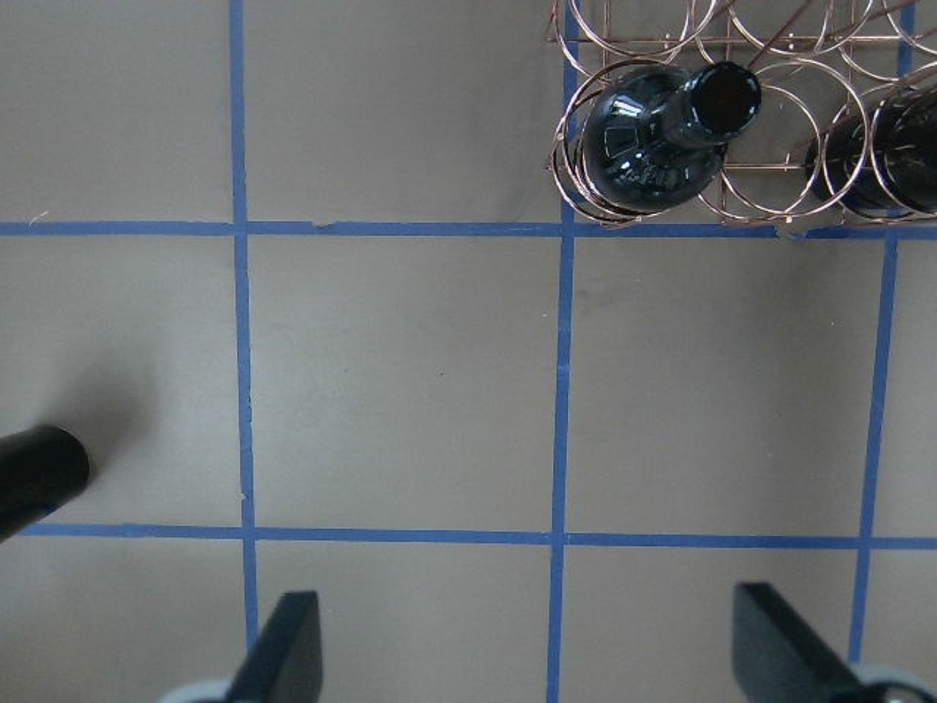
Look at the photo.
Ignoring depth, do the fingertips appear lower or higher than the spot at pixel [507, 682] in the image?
The fingertips are higher in the image.
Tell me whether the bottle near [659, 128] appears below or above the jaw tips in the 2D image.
In the 2D image, the bottle near [659, 128] is above the jaw tips.
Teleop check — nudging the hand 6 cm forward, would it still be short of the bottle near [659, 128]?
Yes.
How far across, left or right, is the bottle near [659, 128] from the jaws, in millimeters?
Just about 67 mm right.
